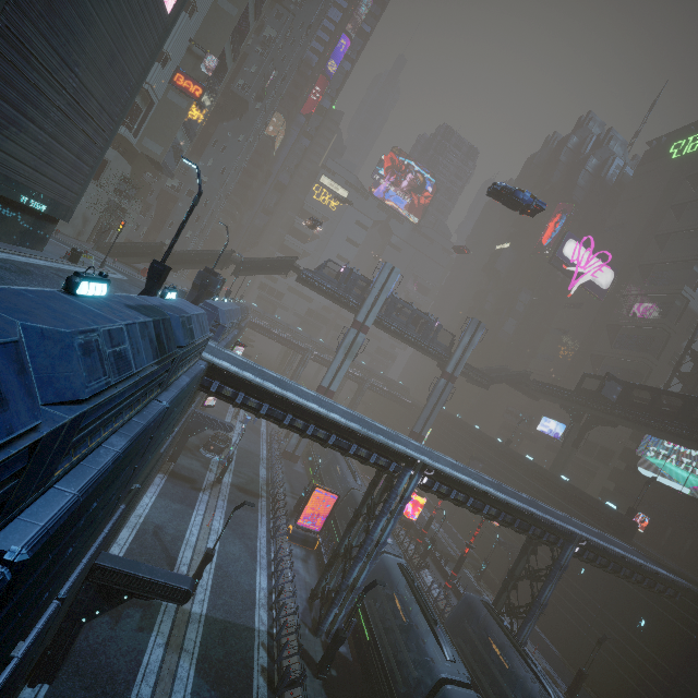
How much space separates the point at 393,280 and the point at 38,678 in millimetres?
40052

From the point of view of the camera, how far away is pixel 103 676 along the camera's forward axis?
13.5m

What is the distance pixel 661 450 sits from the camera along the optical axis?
138 feet

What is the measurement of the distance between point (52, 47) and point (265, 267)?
1059 inches

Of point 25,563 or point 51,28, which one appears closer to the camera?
point 25,563

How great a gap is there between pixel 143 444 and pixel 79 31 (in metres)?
18.4

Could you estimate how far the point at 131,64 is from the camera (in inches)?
746

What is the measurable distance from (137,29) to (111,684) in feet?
97.9

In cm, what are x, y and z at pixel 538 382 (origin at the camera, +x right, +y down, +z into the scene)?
(2752, 484, 5075)

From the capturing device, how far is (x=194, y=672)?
1527 centimetres

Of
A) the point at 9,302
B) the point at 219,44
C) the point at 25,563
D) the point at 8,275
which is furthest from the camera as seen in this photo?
the point at 219,44

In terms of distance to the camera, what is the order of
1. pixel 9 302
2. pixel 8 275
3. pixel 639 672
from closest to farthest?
pixel 9 302
pixel 8 275
pixel 639 672

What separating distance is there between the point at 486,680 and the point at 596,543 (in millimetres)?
11430

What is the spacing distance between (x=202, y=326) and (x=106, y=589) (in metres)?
9.88

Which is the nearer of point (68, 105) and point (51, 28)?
point (51, 28)

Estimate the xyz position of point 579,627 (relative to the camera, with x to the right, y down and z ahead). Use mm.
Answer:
(21295, 25725, 32219)

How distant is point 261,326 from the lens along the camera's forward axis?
65.6 m

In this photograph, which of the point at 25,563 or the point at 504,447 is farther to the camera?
the point at 504,447

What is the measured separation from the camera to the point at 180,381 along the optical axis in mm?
11945

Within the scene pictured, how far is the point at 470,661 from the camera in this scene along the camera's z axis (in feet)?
70.2

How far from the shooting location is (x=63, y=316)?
5.00m

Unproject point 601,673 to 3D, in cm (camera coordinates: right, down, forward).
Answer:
(2134, 2743, 2950)

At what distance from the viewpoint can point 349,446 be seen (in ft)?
63.2
